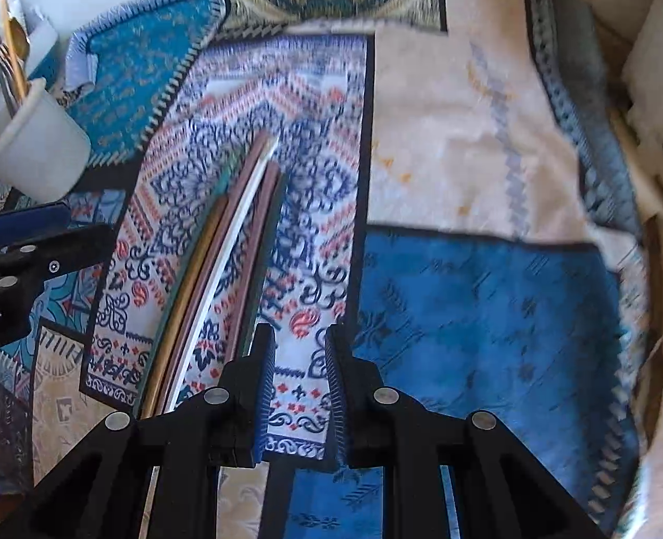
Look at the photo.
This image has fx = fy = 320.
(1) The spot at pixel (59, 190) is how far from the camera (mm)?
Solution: 201 mm.
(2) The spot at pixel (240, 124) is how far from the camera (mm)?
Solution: 212 mm.
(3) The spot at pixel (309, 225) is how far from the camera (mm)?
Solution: 185 mm.
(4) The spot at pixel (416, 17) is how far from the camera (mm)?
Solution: 244 mm.
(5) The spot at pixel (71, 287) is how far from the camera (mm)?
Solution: 184 mm.
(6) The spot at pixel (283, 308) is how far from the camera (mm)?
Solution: 172 mm.
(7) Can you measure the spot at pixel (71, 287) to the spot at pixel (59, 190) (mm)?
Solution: 97 mm.
